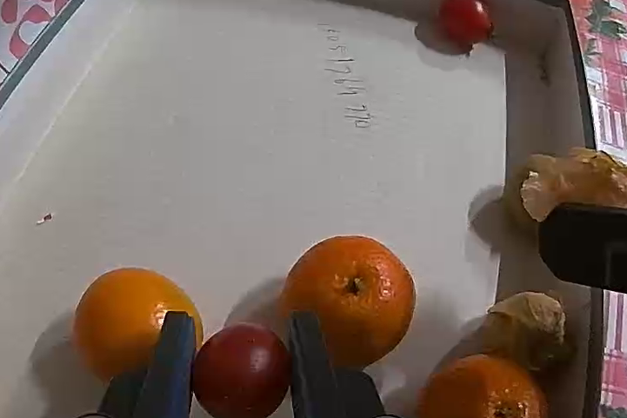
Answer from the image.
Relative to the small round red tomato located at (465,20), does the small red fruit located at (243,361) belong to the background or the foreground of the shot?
The foreground
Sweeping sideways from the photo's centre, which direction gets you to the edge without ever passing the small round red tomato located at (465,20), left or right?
Left
